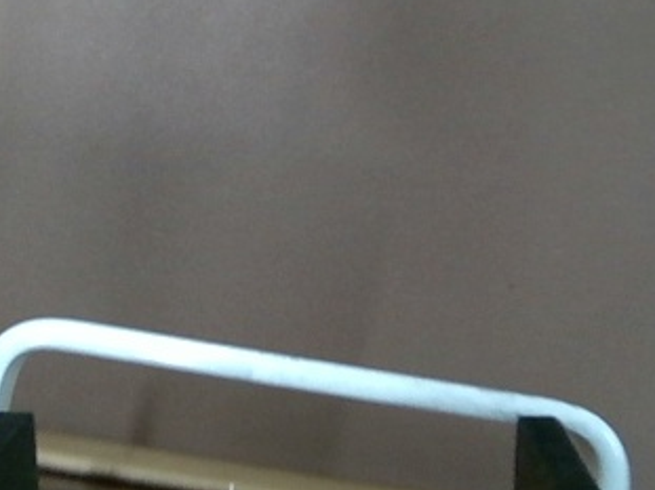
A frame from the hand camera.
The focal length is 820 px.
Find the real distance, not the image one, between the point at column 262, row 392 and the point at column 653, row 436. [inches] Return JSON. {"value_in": 6.7}
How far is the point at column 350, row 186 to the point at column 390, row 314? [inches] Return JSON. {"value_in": 2.3}
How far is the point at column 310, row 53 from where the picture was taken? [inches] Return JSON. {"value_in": 13.9}
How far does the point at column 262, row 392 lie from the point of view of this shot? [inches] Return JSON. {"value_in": 14.0}
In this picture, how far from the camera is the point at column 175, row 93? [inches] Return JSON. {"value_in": 13.8}
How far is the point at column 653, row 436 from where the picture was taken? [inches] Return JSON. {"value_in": 14.2}
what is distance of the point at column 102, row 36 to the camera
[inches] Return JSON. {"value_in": 13.7}
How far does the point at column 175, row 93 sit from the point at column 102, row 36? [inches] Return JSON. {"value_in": 1.6}
